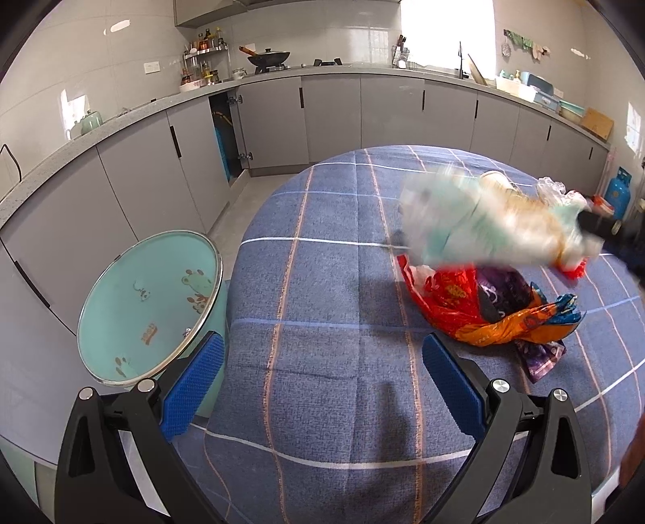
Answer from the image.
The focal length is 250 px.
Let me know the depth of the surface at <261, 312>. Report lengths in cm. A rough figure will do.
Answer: About 18 cm.
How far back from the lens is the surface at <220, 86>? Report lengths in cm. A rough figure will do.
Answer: 106 cm from the camera.
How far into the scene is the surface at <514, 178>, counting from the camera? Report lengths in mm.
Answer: That's 345 mm.
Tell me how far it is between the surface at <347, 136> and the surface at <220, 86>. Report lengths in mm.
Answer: Approximately 921 mm.
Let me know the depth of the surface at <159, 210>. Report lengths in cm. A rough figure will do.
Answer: I'd say 79 cm.
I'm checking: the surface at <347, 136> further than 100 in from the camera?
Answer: No.
